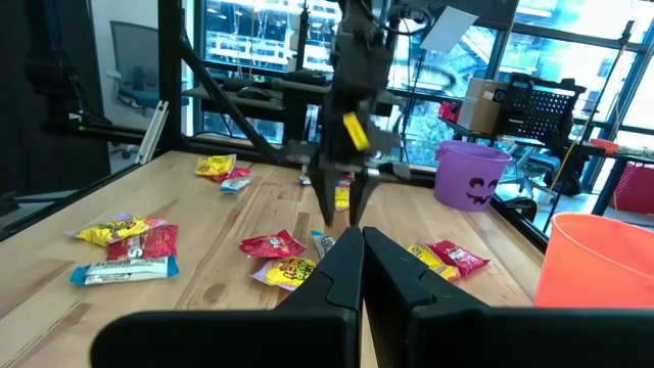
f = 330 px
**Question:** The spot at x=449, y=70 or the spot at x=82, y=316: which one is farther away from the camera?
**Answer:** spot at x=449, y=70

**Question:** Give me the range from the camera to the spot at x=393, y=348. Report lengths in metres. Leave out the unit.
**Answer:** 0.07

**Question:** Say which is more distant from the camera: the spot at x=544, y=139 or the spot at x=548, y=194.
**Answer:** spot at x=548, y=194

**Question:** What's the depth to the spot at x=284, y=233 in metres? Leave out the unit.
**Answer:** 0.45

